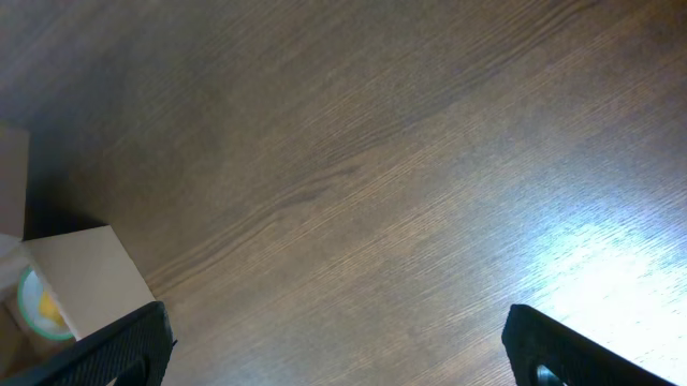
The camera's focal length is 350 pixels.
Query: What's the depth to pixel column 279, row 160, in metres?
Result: 0.374 metres.
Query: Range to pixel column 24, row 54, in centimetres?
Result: 41.3 centimetres.
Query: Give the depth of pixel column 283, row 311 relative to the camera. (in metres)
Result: 0.385 metres.
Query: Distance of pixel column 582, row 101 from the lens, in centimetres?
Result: 32.7 centimetres.
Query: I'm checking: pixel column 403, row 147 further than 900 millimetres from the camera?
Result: No.
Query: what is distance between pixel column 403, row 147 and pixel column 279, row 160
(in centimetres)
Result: 13.1 centimetres.
